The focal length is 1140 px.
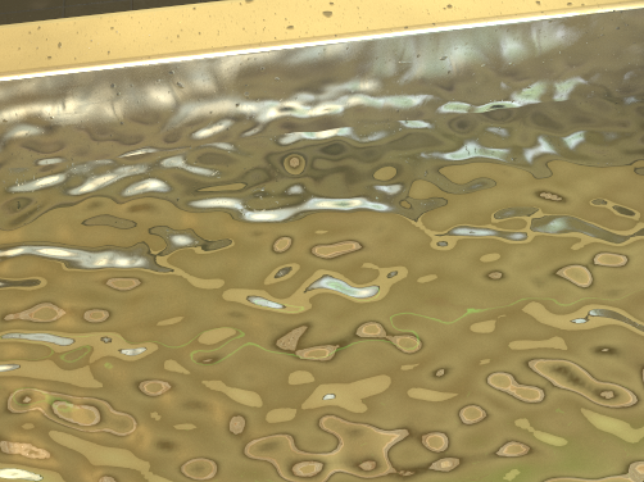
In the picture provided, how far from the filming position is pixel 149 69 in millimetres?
1131

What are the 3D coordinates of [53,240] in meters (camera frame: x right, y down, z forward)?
(-0.26, 0.00, 1.12)

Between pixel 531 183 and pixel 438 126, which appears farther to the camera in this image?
pixel 438 126

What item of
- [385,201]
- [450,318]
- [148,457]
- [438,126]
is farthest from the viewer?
[438,126]

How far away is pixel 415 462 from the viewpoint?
91cm

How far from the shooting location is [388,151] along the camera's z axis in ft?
3.88

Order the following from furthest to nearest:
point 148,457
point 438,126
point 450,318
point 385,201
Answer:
point 438,126
point 385,201
point 450,318
point 148,457

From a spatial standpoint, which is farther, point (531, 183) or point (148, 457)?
point (531, 183)

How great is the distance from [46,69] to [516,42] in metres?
0.47

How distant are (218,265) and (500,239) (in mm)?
268

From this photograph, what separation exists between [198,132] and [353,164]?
17 centimetres

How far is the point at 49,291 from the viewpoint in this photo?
3.47 feet

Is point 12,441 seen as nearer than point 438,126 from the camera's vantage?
Yes

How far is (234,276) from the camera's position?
106 centimetres

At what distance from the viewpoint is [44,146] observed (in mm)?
1179

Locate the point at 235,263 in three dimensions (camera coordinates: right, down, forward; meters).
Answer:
(-0.08, 0.02, 1.07)

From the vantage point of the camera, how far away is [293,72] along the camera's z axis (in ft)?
3.79

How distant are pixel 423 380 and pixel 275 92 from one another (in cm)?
36

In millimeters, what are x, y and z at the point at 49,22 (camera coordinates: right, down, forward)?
(-284, -228, 1179)

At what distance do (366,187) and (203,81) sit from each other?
0.65 feet

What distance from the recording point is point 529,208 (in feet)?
3.65

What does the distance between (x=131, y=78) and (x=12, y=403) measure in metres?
0.35

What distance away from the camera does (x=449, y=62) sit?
3.84ft
